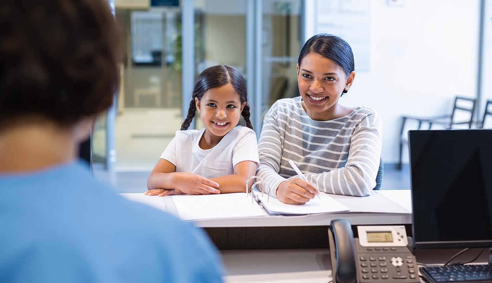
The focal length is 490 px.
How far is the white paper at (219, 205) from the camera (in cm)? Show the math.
Endpoints: (175, 207), (259, 205)
Actual size ≈ 24.4 cm
Size in the image = √((259 − 175)² + (207 − 205)²) = 84 px
Depth = focal length × actual size ÷ size in the image = 490 × 24.4 ÷ 84 = 142.3 cm
